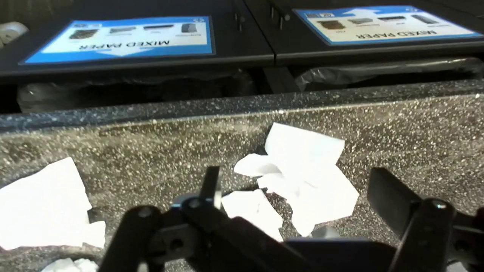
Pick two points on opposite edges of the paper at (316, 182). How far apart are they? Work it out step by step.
Physical span ≈ 11.2 cm
Endpoints: (268, 136), (350, 215)
Span in pixels = √((350 − 268)² + (215 − 136)²) = 114 px
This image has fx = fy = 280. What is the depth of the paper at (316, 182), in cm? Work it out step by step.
Distance = focal length × physical span / span in pixels = 280 × 11.2 / 114 = 27.5 cm
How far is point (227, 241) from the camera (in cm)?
8.6
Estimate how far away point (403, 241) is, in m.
0.086
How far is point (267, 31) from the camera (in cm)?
51.7
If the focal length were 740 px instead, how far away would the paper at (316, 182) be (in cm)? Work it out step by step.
Distance = focal length × physical span / span in pixels = 740 × 11.2 / 114 = 72.7 cm
